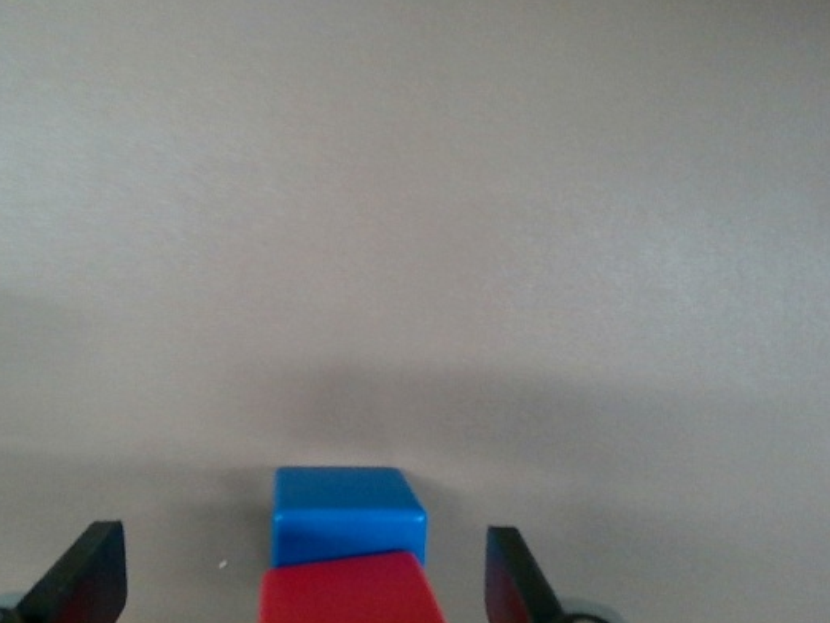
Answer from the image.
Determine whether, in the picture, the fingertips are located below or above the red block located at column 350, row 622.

above

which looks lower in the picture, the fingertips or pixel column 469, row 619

pixel column 469, row 619

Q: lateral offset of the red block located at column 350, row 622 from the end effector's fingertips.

1.0 cm right

